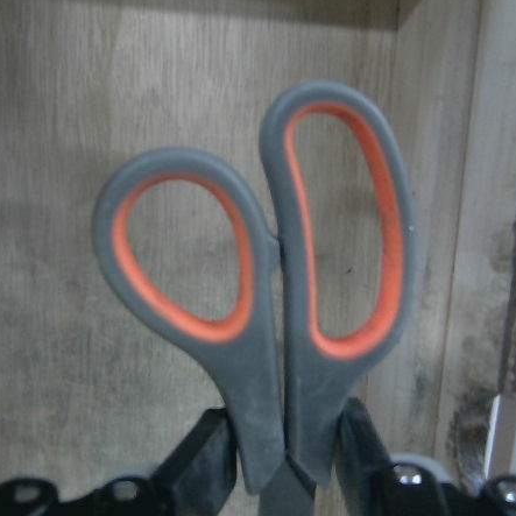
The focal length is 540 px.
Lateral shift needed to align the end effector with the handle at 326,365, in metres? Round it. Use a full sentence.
The side-to-side move that centers the gripper on the handle at 326,365 is 0.01 m right.
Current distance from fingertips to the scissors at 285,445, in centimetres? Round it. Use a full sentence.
The gap between the jaw tips and the scissors at 285,445 is about 2 cm.
